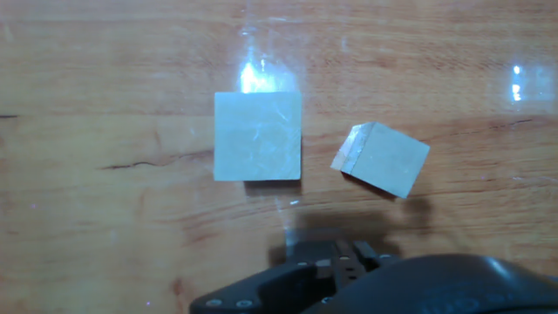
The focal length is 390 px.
Jaw opening for the block at <258, 117>, in cm? Round it. Digits only. -> 6
How far is the block at <258, 117> from me, looking through this camera, in cm? Round it. Digits only. -> 26
